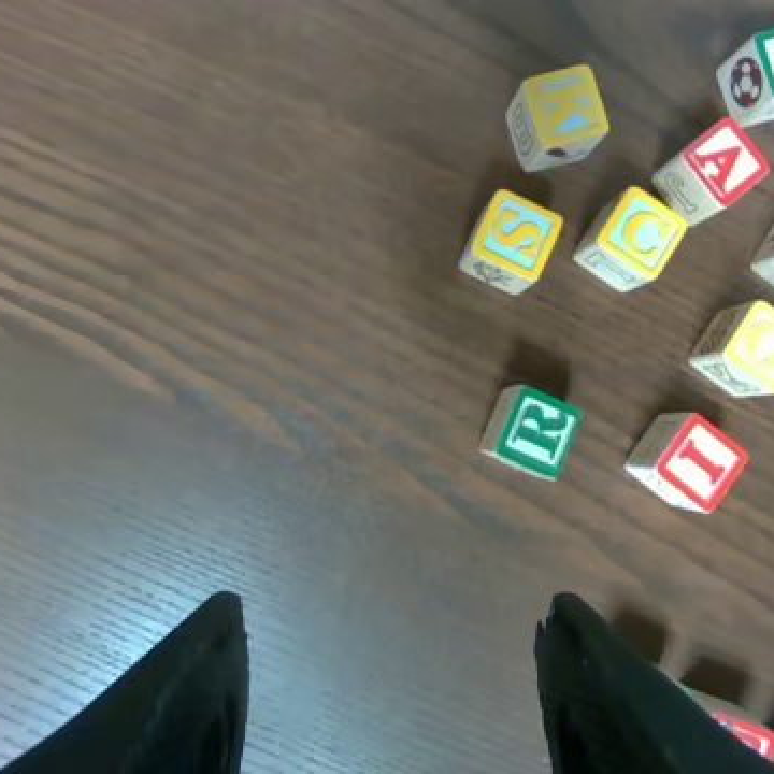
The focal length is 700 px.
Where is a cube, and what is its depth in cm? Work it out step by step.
Location: (712, 166)
Edge pixels: (689, 146), (735, 203)
Size in the image = √((735 - 689)² + (203 - 146)²) = 73 px
Actual size ≈ 3.0 cm
Distance = focal length · actual size / size in the image = 700 · 3.0 / 73 = 28.8 cm
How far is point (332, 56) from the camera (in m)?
0.309
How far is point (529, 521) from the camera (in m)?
0.305
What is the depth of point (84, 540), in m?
0.290
